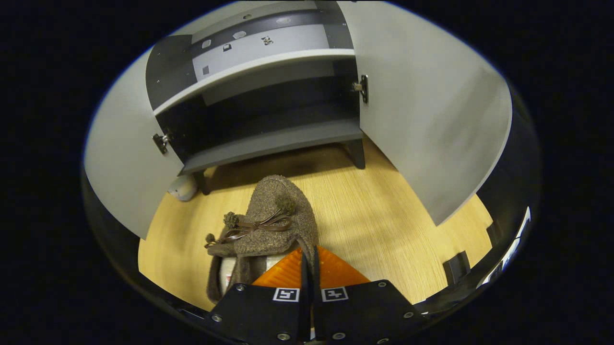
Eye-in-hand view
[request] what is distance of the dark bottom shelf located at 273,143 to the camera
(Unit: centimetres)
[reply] 31.6 centimetres
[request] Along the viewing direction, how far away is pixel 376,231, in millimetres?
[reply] 251 millimetres
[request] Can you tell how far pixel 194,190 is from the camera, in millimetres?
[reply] 403 millimetres
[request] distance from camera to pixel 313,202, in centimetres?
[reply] 33.0 centimetres
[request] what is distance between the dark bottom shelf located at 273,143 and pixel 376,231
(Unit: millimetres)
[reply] 291 millimetres
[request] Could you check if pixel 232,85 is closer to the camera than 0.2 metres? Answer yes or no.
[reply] no
